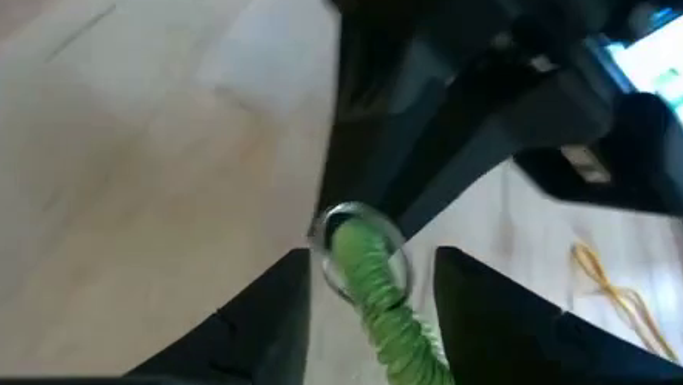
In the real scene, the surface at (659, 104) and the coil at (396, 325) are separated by 11.3 centimeters, point to point.
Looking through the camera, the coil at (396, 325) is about 9.9 centimeters away.
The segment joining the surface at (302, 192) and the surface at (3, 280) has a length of 11.0 centimeters.
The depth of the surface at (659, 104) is 15.2 centimeters.
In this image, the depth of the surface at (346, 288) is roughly 10.9 centimeters.
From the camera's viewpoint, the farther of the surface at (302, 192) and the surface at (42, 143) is the surface at (302, 192).
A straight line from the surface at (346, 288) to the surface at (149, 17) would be 14.1 centimeters long.
